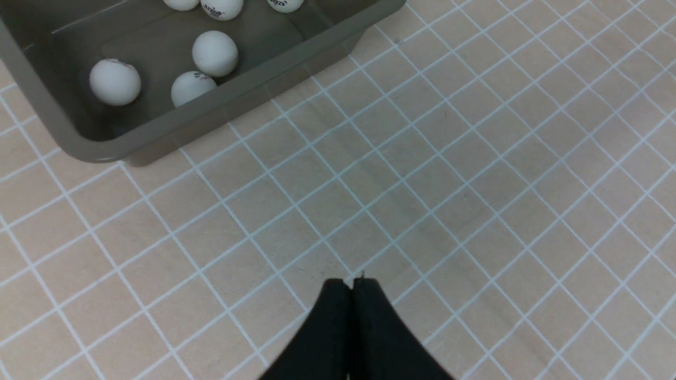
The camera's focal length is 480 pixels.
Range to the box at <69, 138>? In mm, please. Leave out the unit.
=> 314
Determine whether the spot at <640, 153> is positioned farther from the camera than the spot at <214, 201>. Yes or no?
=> Yes
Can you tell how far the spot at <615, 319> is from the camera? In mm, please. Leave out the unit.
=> 419
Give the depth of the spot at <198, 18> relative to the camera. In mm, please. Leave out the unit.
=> 474
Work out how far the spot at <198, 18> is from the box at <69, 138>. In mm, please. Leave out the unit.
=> 214
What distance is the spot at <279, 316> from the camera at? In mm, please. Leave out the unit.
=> 377
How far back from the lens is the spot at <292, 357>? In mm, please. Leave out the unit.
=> 80
